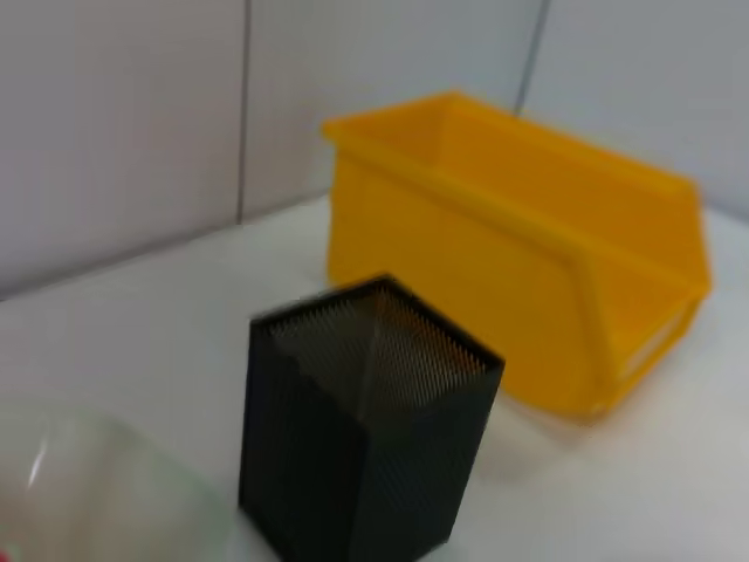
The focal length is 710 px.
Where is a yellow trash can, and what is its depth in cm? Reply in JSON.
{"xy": [515, 251], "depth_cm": 37.8}
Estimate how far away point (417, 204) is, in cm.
41.3
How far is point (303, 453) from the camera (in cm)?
27.1
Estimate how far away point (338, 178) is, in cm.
44.9
